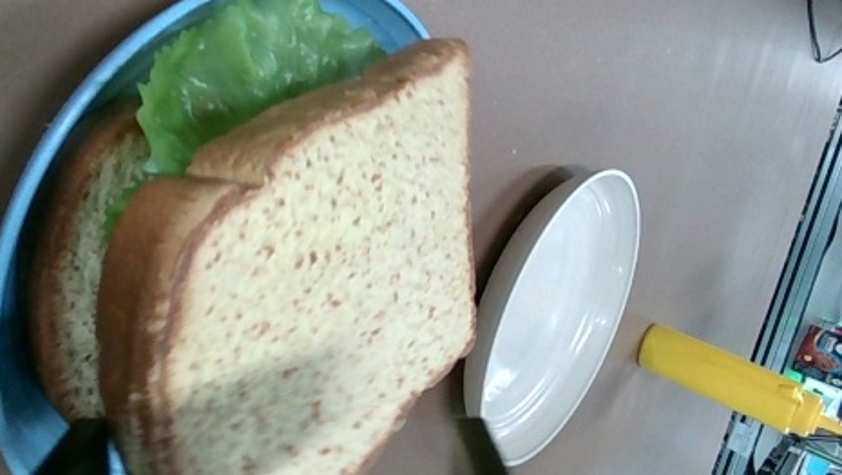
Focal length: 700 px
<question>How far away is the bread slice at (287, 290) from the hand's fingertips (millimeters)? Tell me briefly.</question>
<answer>The separation between the fingertips and the bread slice at (287, 290) measures 36 mm.</answer>
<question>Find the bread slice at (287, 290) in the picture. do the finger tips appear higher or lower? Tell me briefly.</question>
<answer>In the picture, the finger tips appear lower than the bread slice at (287, 290).</answer>
